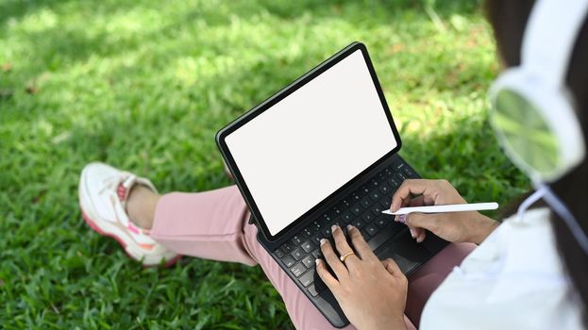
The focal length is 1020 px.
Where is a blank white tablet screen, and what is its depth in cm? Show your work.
Position in the image: (311, 142)
Opposite edges: (253, 197), (374, 86)
Apparent span = √((374 − 253)² + (197 − 86)²) = 164 px
Actual span ≈ 23.5 cm
Depth = focal length × actual span / apparent span = 1020 × 23.5 / 164 = 146.2 cm
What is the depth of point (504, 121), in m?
0.988
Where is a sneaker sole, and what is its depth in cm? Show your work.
Position in the image: (114, 231)
Opposite edges: (78, 194), (169, 266)
Apparent span = √((169 − 78)² + (266 − 194)²) = 116 px
Actual span ≈ 20.6 cm
Depth = focal length × actual span / apparent span = 1020 × 20.6 / 116 = 181.1 cm
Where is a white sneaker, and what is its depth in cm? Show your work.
Position in the image: (114, 215)
Opposite edges: (85, 167), (157, 264)
Apparent span = √((157 − 85)² + (264 − 167)²) = 121 px
Actual span ≈ 21.4 cm
Depth = focal length × actual span / apparent span = 1020 × 21.4 / 121 = 180.4 cm
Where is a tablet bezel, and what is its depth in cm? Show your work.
Position in the image: (275, 101)
Opposite edges: (243, 195), (371, 61)
Apparent span = √((371 − 243)² + (195 − 61)²) = 185 px
Actual span ≈ 25.3 cm
Depth = focal length × actual span / apparent span = 1020 × 25.3 / 185 = 139.5 cm
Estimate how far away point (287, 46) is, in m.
2.402
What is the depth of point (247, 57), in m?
2.387
